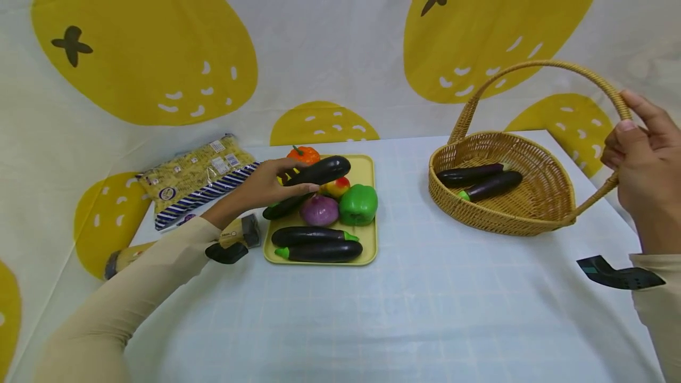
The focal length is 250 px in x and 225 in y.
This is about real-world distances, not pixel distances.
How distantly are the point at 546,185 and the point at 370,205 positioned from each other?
364mm

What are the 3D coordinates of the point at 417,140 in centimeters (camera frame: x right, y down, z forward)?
(20.7, -15.4, 67.6)

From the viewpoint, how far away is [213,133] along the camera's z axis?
2.131 feet

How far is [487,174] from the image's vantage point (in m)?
0.560

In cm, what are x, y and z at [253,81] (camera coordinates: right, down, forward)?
(-19.7, -27.0, 55.0)

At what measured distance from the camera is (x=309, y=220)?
0.473 metres

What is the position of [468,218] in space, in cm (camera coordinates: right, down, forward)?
(24.5, 6.1, 47.7)

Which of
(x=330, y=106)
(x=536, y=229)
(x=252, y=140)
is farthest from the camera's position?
(x=252, y=140)

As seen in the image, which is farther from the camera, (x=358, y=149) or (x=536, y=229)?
(x=358, y=149)

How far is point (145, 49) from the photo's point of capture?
0.447 metres

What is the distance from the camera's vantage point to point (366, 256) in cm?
46.5

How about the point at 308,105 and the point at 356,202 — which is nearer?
the point at 356,202

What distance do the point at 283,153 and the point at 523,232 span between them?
576 millimetres

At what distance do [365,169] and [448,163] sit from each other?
0.190 metres

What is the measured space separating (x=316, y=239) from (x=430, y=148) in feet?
1.344

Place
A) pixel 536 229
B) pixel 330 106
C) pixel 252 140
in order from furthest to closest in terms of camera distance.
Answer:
pixel 252 140, pixel 330 106, pixel 536 229

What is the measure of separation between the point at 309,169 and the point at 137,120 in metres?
0.428

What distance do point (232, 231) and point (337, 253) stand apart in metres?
0.210

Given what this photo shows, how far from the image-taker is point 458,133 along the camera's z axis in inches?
20.34

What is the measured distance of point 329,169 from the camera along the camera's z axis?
39.6 cm

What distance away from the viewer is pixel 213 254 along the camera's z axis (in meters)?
0.364

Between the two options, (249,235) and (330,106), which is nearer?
(249,235)

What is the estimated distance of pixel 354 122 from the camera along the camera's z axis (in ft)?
2.081
